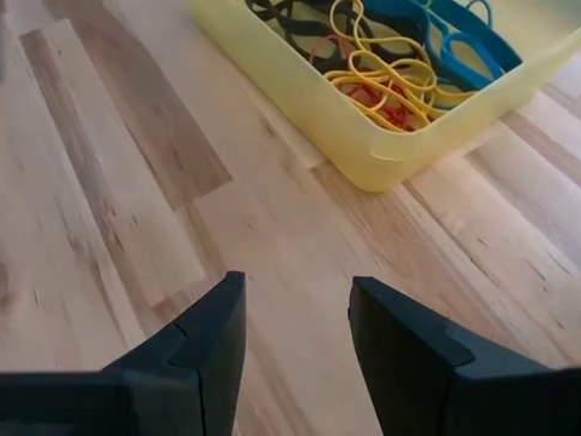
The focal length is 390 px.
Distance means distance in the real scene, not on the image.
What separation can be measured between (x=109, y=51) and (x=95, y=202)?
0.14 metres

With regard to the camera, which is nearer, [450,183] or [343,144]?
[343,144]

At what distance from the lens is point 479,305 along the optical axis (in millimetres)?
215

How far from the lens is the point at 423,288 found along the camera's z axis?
0.22m

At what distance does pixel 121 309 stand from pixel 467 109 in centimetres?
21.1

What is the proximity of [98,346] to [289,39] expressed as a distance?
250 millimetres

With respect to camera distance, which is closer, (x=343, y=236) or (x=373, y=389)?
(x=373, y=389)

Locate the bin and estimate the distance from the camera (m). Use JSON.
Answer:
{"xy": [402, 73], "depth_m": 0.285}

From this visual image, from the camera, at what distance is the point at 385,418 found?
83 millimetres

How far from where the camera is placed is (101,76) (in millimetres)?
294

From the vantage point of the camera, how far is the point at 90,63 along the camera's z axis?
0.987 ft

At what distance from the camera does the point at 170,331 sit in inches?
2.74

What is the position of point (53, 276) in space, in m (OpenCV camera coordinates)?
(-0.137, 0.034, 0.217)

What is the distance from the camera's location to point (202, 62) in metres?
0.30

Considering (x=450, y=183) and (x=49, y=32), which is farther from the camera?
(x=49, y=32)

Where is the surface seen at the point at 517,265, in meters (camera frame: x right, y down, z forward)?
(0.127, 0.027, 0.227)

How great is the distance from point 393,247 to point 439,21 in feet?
0.62

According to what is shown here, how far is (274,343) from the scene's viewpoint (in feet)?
0.67
